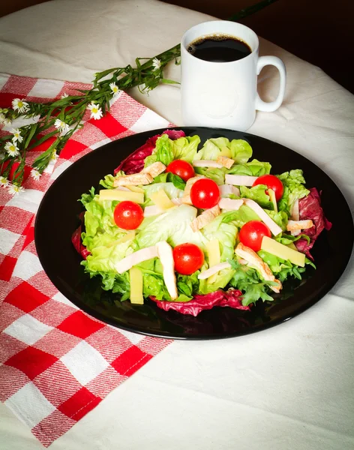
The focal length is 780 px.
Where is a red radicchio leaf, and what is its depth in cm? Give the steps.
Pixel: (205, 302)
Endpoints: (158, 307), (241, 298)
Span in the image = sqrt((241 - 158)^2 + (307 - 298)^2) = 83 px
Actual span ≈ 7.1 cm
Distance = focal length * actual span / span in the image = 780 * 7.1 / 83 = 66.7 cm
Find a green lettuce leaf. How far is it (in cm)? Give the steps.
Pixel: (171, 229)
Endpoints: (136, 235), (199, 231)
Span in the image = sqrt((199 - 136)^2 + (235 - 231)^2) = 63 px
Actual span ≈ 5.8 cm
Distance = focal length * actual span / span in the image = 780 * 5.8 / 63 = 71.8 cm
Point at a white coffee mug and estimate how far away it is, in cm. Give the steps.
Pixel: (224, 81)
Endpoints: (219, 20), (229, 128)
Span in the image = sqrt((229 - 219)^2 + (128 - 20)^2) = 108 px
Actual span ≈ 11.4 cm
Distance = focal length * actual span / span in the image = 780 * 11.4 / 108 = 82.3 cm
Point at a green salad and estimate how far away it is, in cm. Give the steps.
Pixel: (199, 225)
Endpoints: (75, 232), (327, 223)
Span in the image = sqrt((327 - 75)^2 + (232 - 223)^2) = 252 px
Actual span ≈ 23.1 cm
Distance = focal length * actual span / span in the image = 780 * 23.1 / 252 = 71.5 cm
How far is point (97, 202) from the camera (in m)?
0.750
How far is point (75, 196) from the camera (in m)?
0.775
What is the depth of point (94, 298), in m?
0.676
